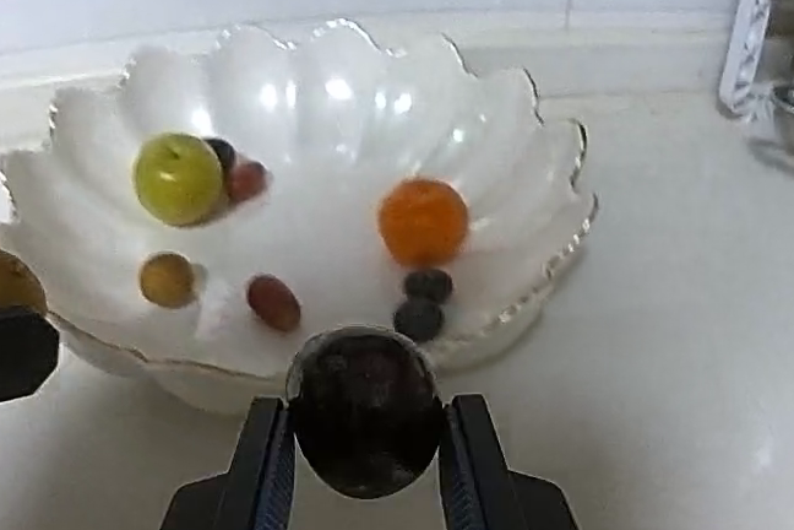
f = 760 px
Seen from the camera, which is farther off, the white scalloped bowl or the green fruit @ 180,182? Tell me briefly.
Looks like the white scalloped bowl.
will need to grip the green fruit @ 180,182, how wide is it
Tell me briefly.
Best guess: 1.9 inches.
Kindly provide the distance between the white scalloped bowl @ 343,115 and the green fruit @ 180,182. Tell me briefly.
My estimate is 4.7 inches.
